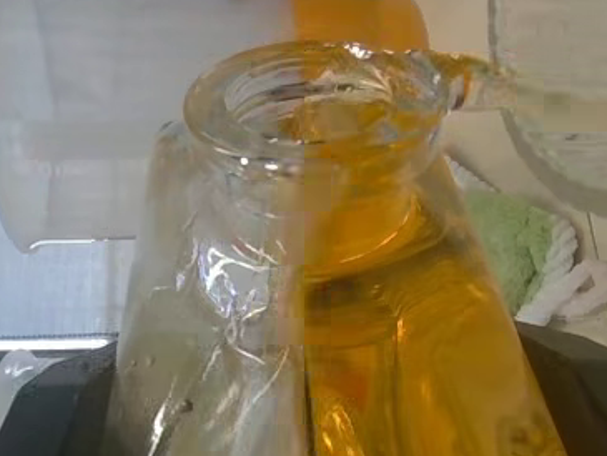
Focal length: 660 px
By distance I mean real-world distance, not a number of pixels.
distance from pixel (248, 57) to pixel (120, 39) - 0.29 meters
distance from camera to pixel (248, 57) - 0.09 meters
point-to-point distance pixel (394, 192)–pixel (253, 312) - 0.02 meters
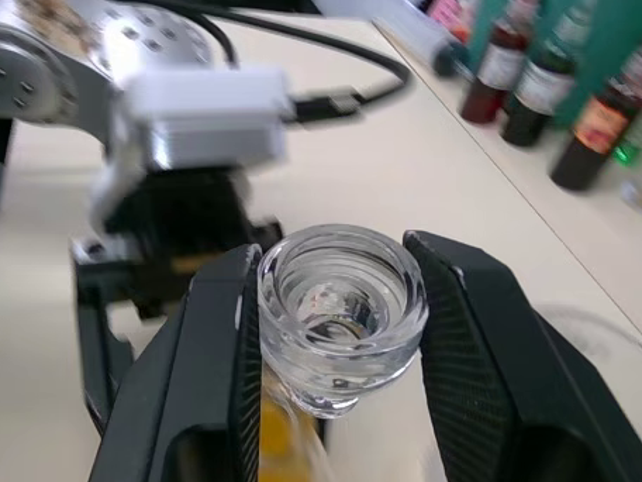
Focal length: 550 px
distance from pixel (517, 65) to pixel (26, 158) - 0.42 meters
distance from camera to pixel (573, 75) - 0.48 meters
point-to-point distance pixel (214, 188)–pixel (576, 136) - 0.38 meters
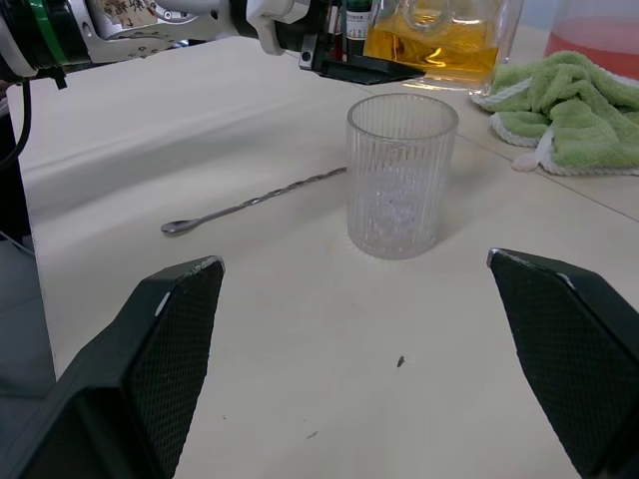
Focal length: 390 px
distance from pixel (543, 96) to pixel (618, 69) - 0.11 meters
distance from camera to pixel (353, 310) - 0.25 meters
point-to-point distance pixel (263, 427)–pixel (483, 186) - 0.27 meters
